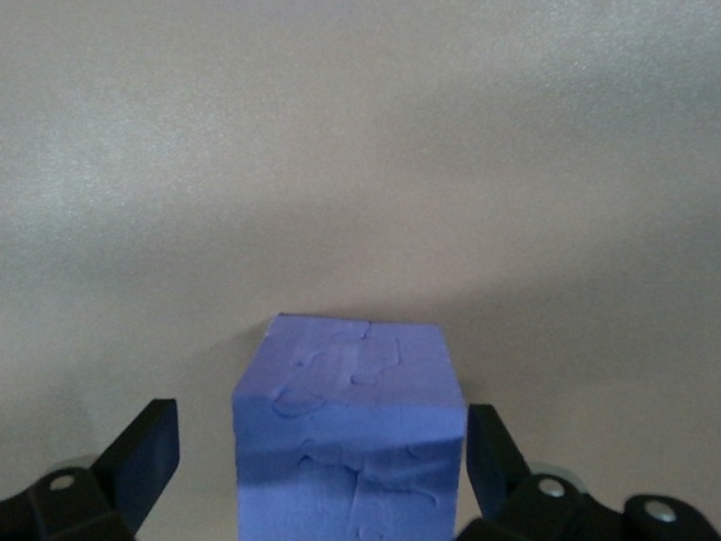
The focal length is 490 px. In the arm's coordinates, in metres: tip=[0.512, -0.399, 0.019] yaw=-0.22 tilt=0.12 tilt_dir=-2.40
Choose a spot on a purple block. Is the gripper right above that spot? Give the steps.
Purple block: pixel (350, 419)
Where the gripper would land: (323, 427)
Error right in the image ≈ 0.012 m
Error up in the image ≈ 0.022 m
Image right, in the arm's axes = (cos(yaw), sin(yaw)) = (cos(-0.22), sin(-0.22)) = (0.976, -0.218)
Image up, in the arm's axes = (-sin(yaw), cos(yaw)) = (0.218, 0.976)
Move = error right * image right + error up * image up = 0.012 * (0.976, -0.218) + 0.022 * (0.218, 0.976) = (0.017, 0.019) m
Target = tip + move = (0.512, -0.399) + (0.017, 0.019) = (0.529, -0.380) m
Distance to move = sqrt(0.017^2 + 0.019^2) = 0.025 m
Lined up (within 0.02 m)? 0.025 >= 0.02, so no
